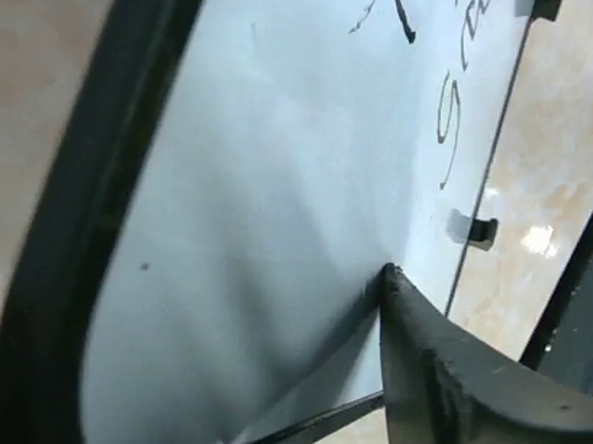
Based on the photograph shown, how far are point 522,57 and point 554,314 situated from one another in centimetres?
18.5

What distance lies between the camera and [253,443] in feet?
0.319

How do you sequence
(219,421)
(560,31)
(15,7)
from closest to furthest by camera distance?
(219,421) → (15,7) → (560,31)

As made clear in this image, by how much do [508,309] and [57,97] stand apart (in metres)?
0.305

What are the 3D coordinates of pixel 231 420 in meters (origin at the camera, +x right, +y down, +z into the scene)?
(-0.010, 0.032, 0.091)

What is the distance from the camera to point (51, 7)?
0.703ft

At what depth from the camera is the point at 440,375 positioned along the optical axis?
82 mm

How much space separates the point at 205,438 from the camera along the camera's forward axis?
85 millimetres

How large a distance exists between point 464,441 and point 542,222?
361 mm

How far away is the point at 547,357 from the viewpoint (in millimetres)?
403

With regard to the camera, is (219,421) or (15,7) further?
(15,7)

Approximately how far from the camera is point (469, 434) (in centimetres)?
6.8

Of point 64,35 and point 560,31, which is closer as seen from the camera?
point 64,35

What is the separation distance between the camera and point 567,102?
0.403 metres

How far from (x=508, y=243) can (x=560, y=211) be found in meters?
0.061

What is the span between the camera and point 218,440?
0.088 meters

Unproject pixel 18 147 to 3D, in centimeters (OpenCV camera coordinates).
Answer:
(-10.6, -2.8, 21.2)

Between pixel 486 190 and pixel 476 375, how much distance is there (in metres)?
0.302

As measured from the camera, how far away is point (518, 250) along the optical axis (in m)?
0.383

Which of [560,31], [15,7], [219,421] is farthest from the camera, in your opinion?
[560,31]

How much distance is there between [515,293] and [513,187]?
0.072m

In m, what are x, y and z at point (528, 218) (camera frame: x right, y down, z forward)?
(0.158, -0.003, 0.386)
